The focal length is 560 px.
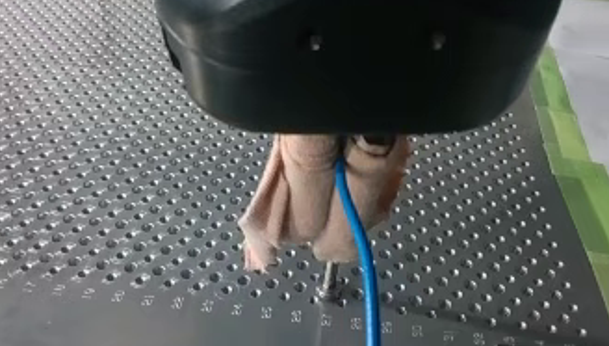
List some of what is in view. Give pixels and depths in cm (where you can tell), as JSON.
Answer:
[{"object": "cable", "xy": [370, 283]}, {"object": "post", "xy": [325, 283], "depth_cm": 37.8}]

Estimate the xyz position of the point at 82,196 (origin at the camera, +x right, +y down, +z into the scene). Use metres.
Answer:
(-0.176, 0.018, 0.445)

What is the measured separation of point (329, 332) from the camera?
364 millimetres

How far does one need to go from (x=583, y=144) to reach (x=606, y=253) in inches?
5.84

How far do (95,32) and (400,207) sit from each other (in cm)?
42.0

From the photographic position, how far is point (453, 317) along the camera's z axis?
38.0 centimetres

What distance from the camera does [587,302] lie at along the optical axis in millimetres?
399

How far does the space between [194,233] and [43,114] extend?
215 millimetres

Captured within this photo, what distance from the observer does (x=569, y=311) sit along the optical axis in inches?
15.39

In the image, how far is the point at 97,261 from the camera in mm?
395

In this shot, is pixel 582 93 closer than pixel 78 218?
No

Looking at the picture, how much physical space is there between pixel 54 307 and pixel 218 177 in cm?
16.5

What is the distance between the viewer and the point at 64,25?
2.184 feet

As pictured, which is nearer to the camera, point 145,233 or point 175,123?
point 145,233

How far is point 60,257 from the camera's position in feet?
1.30

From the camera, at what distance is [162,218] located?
0.43 metres

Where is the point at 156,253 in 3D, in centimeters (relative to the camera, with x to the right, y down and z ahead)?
(-10.7, 5.8, 40.5)

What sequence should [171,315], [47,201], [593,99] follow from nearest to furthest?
[171,315], [47,201], [593,99]
